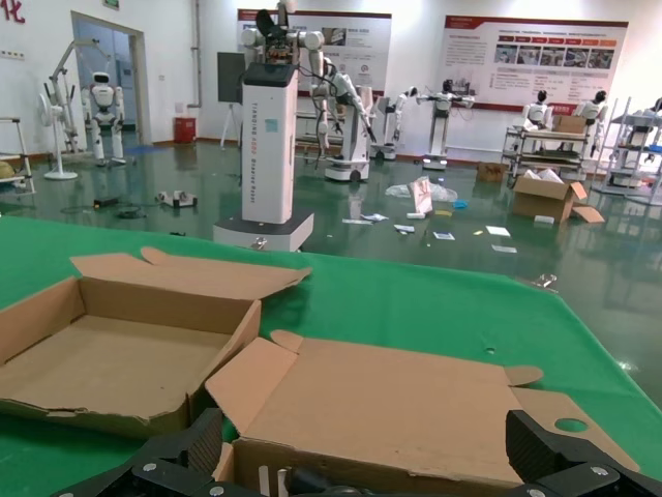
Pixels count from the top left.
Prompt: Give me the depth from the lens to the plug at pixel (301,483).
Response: 26 cm

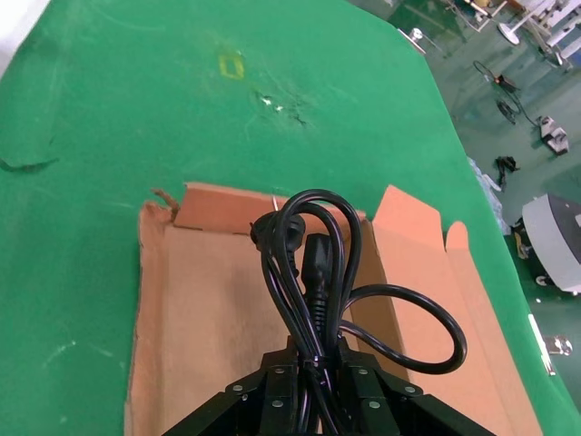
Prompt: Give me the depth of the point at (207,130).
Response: 38 cm

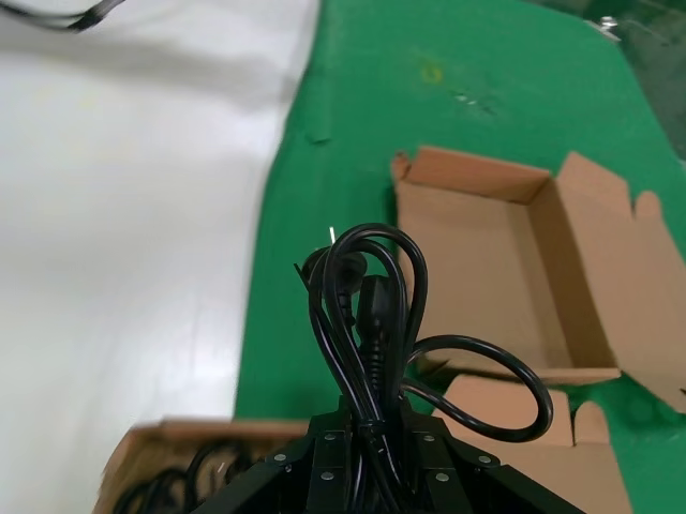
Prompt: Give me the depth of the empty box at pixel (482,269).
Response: 48 cm

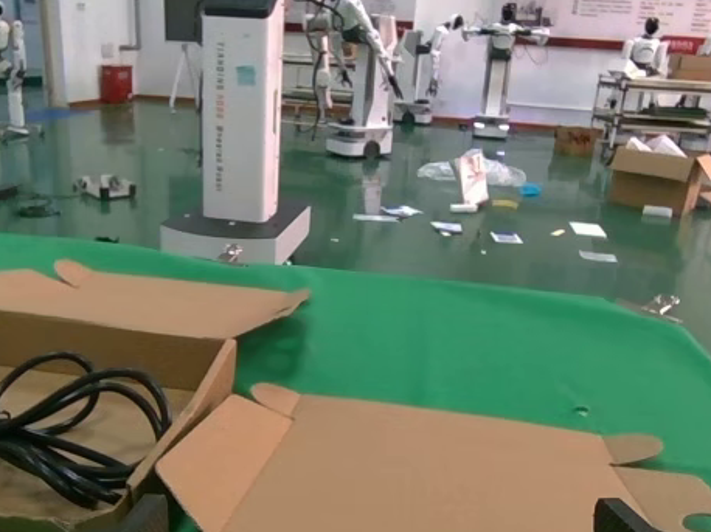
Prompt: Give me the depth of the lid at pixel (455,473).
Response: 40 cm

